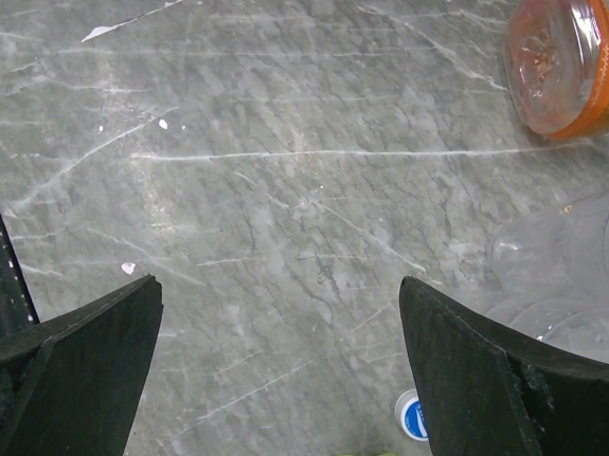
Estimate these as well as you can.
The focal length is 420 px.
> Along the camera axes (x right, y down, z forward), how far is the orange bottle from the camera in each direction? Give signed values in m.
(0.161, -0.112, 0.245)
